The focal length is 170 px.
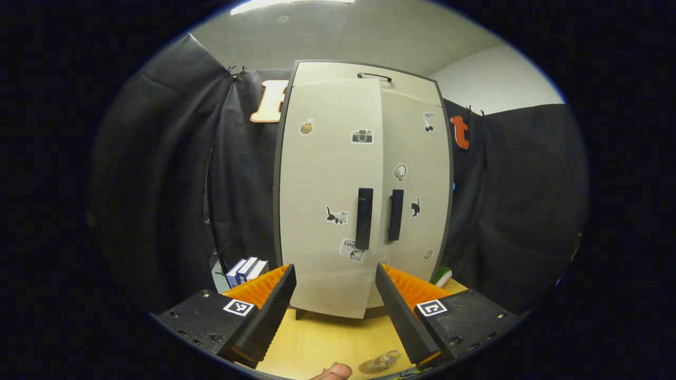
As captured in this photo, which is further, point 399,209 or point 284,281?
point 399,209

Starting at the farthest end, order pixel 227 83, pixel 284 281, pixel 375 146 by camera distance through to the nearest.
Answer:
pixel 227 83, pixel 375 146, pixel 284 281

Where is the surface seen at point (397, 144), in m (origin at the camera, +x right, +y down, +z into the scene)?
(0.158, -0.141, 0.402)

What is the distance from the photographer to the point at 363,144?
333 millimetres

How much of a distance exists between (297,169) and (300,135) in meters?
0.09

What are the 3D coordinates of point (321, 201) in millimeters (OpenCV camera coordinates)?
(-35, 22, 370)

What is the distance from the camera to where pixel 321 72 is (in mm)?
394

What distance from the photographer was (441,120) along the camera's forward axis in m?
0.41

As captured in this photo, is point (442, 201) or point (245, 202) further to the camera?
point (245, 202)

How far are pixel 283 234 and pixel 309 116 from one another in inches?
13.21

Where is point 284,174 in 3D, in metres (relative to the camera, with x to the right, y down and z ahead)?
(-0.125, -0.049, 0.390)

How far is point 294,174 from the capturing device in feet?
1.26

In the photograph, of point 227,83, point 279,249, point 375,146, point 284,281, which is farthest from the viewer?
point 227,83

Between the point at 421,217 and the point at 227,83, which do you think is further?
the point at 227,83

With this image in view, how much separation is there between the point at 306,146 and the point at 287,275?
321mm

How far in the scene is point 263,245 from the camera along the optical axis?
731 millimetres

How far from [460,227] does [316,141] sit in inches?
37.55

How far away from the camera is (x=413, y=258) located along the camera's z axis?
0.43 metres

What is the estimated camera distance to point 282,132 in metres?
0.39

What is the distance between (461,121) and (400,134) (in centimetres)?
74.0

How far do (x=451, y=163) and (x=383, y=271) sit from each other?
0.45m

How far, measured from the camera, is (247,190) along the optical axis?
702 mm

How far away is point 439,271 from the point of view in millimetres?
632
